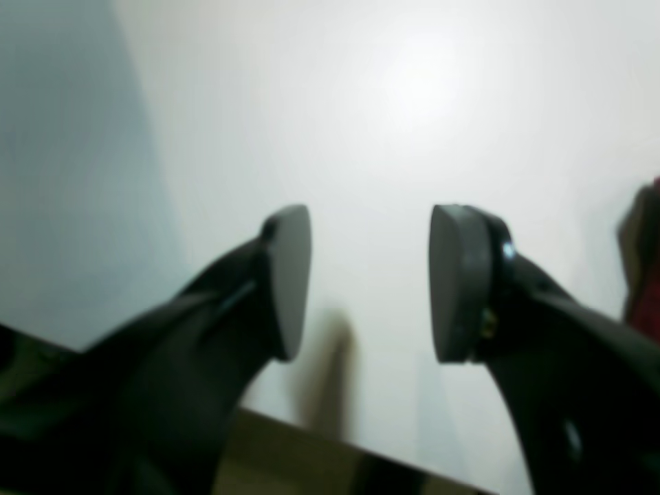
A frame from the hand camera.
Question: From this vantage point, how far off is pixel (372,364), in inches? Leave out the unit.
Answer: 7

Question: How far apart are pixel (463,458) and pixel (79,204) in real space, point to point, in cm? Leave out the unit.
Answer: 22

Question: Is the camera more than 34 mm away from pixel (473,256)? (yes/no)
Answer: Yes.

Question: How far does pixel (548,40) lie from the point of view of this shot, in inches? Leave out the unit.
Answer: 7

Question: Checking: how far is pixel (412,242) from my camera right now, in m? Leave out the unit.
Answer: 0.18

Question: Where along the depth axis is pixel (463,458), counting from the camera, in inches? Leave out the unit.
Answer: 7

